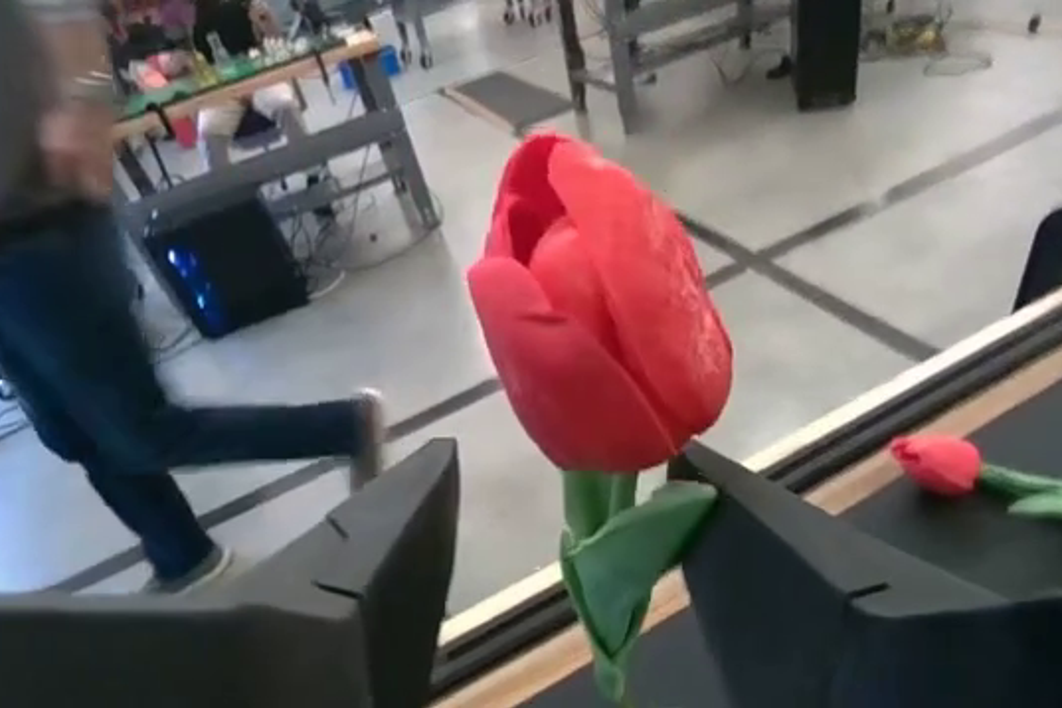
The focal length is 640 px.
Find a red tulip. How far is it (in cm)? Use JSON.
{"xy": [940, 461], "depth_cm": 38.0}
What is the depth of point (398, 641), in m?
0.069
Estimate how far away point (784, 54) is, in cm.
376.8
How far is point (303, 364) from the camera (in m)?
2.566
